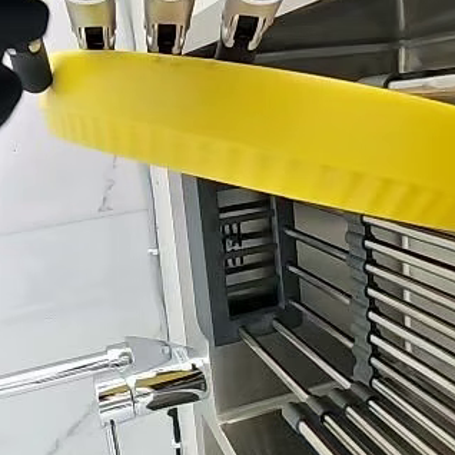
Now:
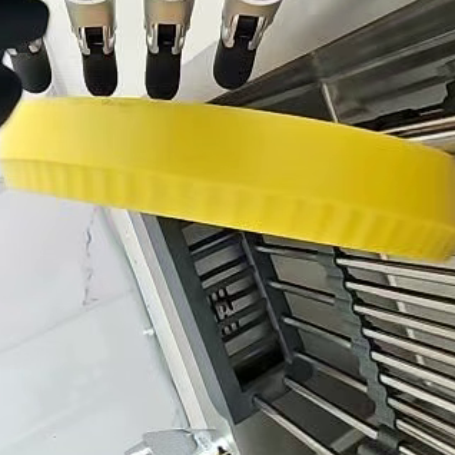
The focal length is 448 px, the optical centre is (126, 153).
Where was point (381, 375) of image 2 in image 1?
[371, 335]
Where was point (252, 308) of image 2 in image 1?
[260, 249]
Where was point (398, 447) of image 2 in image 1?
[368, 400]
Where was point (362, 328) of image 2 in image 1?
[367, 287]
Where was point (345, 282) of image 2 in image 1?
[364, 240]
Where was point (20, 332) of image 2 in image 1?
[34, 221]
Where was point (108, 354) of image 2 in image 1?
[109, 261]
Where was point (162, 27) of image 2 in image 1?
on the gripper
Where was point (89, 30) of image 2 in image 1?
on the gripper
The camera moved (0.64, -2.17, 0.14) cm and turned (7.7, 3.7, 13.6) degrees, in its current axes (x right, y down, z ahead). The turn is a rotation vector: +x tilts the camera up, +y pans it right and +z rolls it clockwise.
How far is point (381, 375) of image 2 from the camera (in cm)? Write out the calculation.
Same point in image 1: (371, 335)
Lens distortion: small
With the camera's turn undone = (371, 335) rotated by (-7.7, -3.7, -13.6) degrees = (390, 338)
Shift in y = 338 - 375 = -37 px
Pixels from centre = 338 - 153 = 185 px
Depth = (focal length · move down - pixels from centre · move ahead) / shift = (448 · (-2.17) - 185 · 0.14) / (-37) = (-972.16 - 25.9) / (-37) = -998.06 / (-37) = 27.0 cm
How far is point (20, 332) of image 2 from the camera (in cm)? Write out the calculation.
Same point in image 1: (34, 221)
Lens distortion: small
With the camera's turn undone = (34, 221) rotated by (-7.7, -3.7, -13.6) degrees = (27, 310)
Shift in y = 310 - 332 = -22 px
Pixels from centre = 310 - 153 = 157 px
Depth = (focal length · move down - pixels from centre · move ahead) / shift = (448 · (-2.17) - 157 · 0.14) / (-22) = (-972.16 - 21.98) / (-22) = -994.14 / (-22) = 45.2 cm
